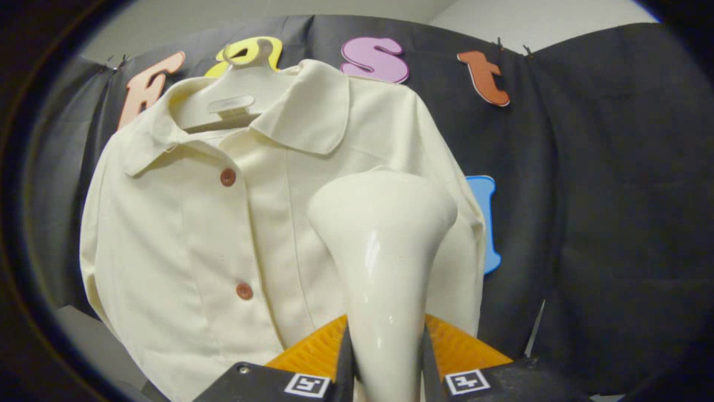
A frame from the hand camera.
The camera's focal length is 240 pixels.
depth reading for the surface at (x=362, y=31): 60 cm
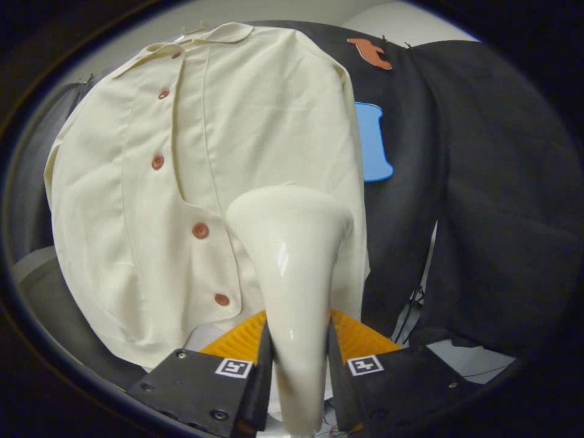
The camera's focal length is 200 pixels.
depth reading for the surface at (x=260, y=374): 6 cm
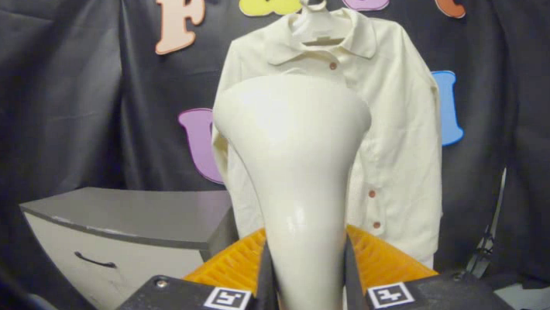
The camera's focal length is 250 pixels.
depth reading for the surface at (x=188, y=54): 78 cm
